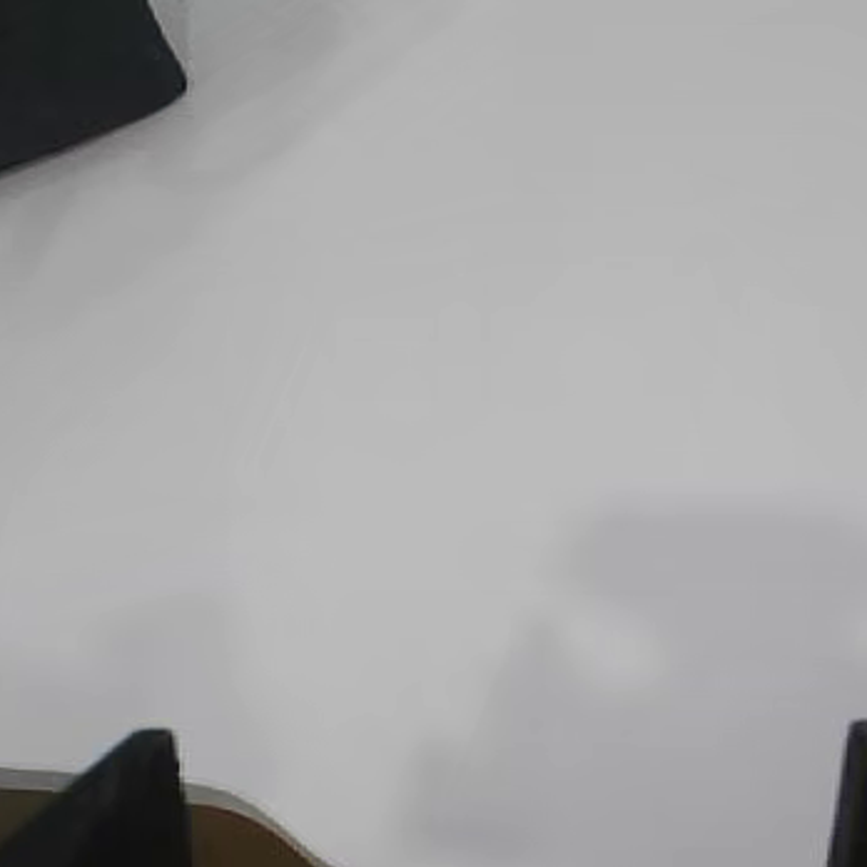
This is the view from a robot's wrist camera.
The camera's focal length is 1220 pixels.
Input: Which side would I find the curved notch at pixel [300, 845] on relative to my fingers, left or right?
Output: left
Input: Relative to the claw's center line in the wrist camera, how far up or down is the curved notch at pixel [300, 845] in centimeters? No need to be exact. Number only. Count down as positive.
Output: 15
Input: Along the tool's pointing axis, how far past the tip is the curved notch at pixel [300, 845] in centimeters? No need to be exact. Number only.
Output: 19
